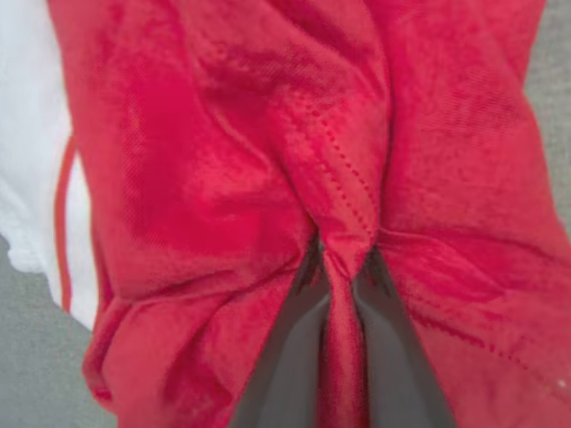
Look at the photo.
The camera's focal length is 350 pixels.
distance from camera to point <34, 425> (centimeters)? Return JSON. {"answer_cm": 20.1}
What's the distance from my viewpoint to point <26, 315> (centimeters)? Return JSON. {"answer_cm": 19.8}
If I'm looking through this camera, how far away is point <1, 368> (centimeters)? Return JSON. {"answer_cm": 21.2}
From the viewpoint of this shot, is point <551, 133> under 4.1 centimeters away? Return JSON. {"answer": false}
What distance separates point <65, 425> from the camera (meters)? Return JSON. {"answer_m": 0.188}
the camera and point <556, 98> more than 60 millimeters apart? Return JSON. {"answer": true}
